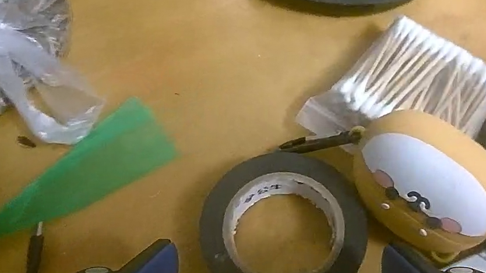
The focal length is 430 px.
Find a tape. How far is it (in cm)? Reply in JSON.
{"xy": [263, 177], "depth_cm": 19.5}
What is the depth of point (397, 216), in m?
0.173
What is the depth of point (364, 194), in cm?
18.4
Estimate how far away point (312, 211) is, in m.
0.204
